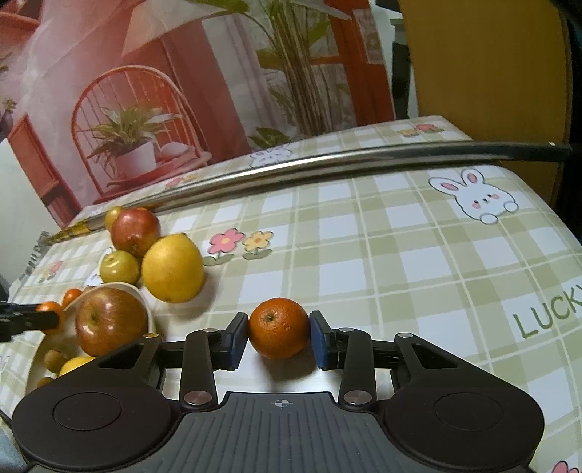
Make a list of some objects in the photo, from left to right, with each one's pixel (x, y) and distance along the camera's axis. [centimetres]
- small orange tomato: [53, 306]; 20.6 cm
- white bowl: [65, 341]; 23.2 cm
- small orange tomato: [72, 294]; 26.4 cm
- brown red apple: [108, 319]; 16.6 cm
- yellow round fruit: [113, 213]; 37.2 cm
- yellow round fruit: [118, 266]; 26.0 cm
- brown red apple: [134, 231]; 28.7 cm
- yellow round fruit: [172, 271]; 20.8 cm
- metal rod: [391, 158]; 28.3 cm

